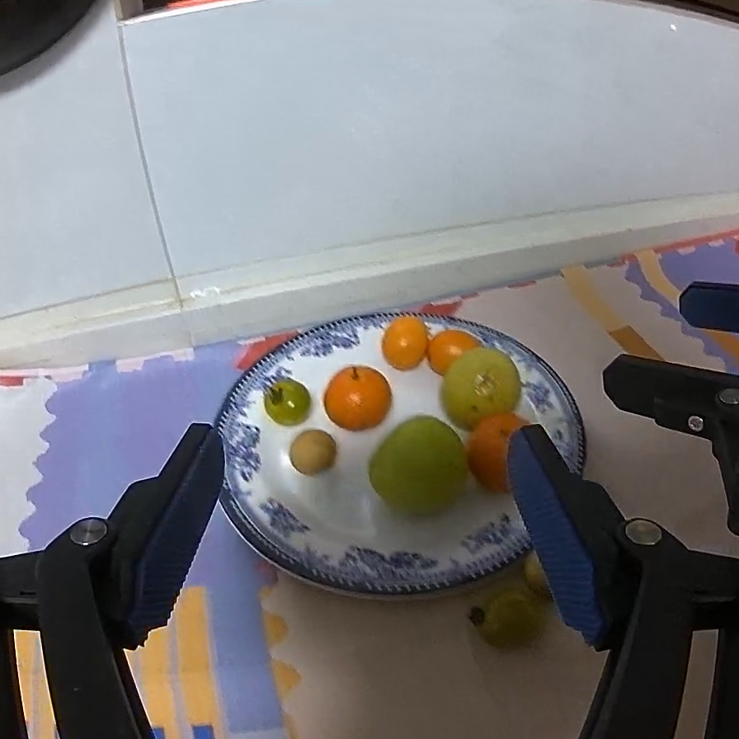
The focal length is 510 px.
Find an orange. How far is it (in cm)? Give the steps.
Location: (360, 390)
Edges: (323, 398), (391, 398)
Size in the image = 391 − 323 = 68 px
Real size ≈ 4.0 cm
Distance from the camera = focal length × real size / size in the image = 510 × 4.0 / 68 = 30.0 cm
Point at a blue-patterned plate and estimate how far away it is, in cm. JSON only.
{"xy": [327, 528], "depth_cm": 24.3}
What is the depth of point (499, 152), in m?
0.370
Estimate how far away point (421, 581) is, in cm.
20.7
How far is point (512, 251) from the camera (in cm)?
40.3
